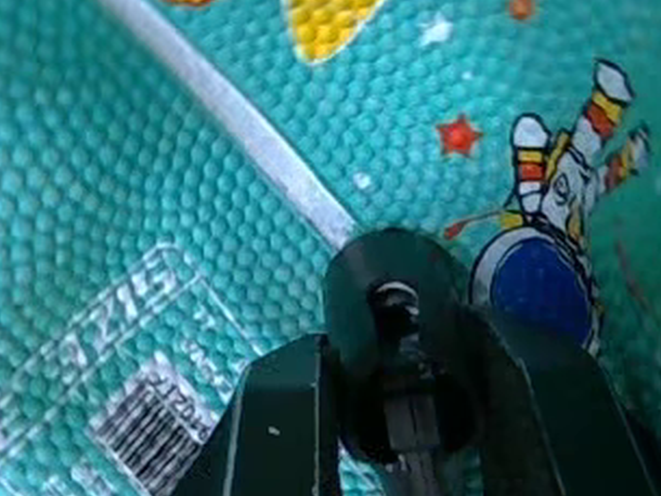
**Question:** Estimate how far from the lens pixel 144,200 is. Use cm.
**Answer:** 9.5 cm

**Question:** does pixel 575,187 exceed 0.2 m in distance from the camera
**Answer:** no

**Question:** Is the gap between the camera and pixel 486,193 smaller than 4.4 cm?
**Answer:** no

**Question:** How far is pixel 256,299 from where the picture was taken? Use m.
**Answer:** 0.104 m

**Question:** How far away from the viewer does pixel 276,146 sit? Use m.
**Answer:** 0.102 m

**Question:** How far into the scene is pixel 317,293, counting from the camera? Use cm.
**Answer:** 10.6 cm

